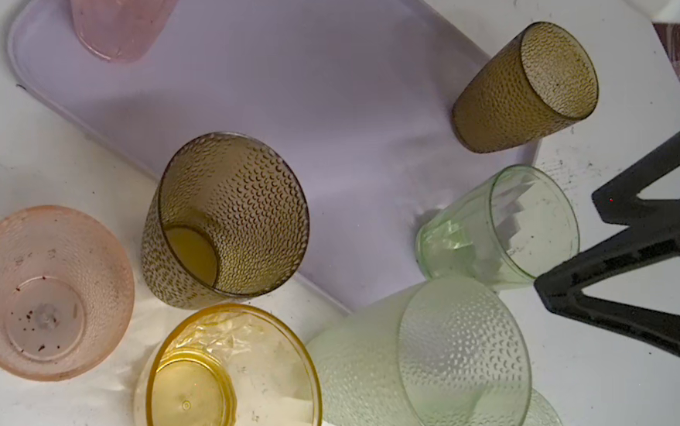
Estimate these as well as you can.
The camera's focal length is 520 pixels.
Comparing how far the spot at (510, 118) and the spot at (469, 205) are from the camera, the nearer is the spot at (469, 205).
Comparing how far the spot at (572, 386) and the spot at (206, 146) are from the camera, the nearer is the spot at (206, 146).
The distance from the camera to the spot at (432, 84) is 48.7cm.
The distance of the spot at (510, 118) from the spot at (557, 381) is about 19.5cm.
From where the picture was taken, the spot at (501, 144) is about 46.3cm away.
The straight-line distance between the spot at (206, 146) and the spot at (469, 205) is 19.1cm.
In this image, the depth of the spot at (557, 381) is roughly 46.0cm.
